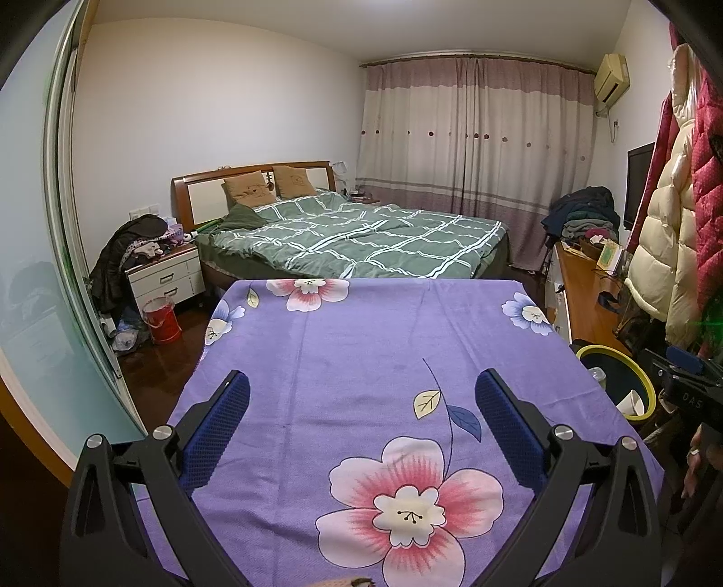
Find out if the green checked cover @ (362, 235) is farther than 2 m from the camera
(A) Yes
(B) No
B
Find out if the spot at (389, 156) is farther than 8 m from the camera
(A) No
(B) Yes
A
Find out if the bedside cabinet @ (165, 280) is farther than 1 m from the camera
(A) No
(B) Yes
B
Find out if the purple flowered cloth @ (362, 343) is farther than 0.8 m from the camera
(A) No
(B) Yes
A
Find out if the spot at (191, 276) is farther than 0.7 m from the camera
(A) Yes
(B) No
A
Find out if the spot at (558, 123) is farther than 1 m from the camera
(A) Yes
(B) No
A
